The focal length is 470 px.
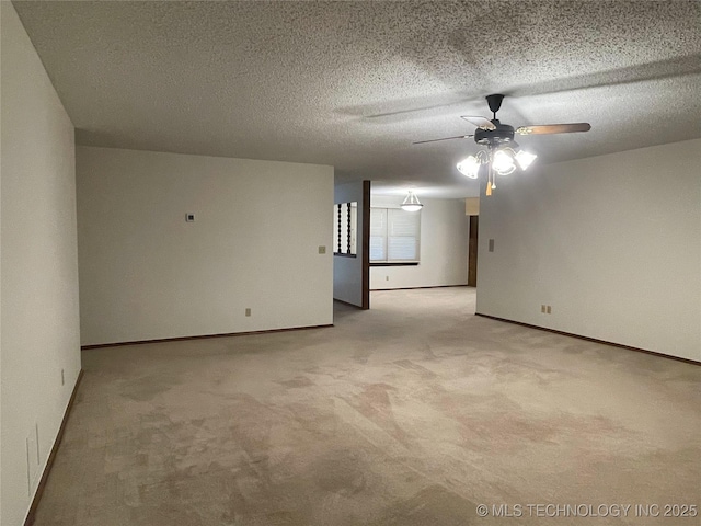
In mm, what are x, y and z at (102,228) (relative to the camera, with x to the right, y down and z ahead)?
(-2801, -390, 5293)

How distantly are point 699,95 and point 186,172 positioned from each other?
5.04 metres

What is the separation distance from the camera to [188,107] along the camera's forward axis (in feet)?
11.9

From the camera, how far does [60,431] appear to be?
3.10 metres

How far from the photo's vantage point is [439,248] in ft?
38.2

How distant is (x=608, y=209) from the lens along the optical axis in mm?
5570

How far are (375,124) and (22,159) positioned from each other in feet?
8.77

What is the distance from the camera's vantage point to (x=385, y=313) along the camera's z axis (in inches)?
305

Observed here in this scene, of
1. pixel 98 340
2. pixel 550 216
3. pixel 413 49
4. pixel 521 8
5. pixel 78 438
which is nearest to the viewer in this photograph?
pixel 521 8

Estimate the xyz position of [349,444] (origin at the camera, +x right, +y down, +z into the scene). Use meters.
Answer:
(0.00, 1.14, 2.95)

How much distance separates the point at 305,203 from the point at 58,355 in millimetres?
3771

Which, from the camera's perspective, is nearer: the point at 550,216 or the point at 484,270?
the point at 550,216

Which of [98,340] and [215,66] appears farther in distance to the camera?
[98,340]

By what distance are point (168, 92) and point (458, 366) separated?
3.52 meters

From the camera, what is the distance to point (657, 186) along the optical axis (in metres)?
5.06

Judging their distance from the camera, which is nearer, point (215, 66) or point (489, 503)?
point (489, 503)

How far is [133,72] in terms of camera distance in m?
2.88

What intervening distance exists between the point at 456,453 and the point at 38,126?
3.10 metres

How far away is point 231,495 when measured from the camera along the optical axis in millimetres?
2369

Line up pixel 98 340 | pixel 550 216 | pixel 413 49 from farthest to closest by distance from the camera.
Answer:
pixel 550 216
pixel 98 340
pixel 413 49

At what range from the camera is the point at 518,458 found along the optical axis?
9.11ft

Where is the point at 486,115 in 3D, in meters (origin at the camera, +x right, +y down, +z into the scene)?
(1.11, -1.20, 3.82)

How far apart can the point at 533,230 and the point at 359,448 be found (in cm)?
477
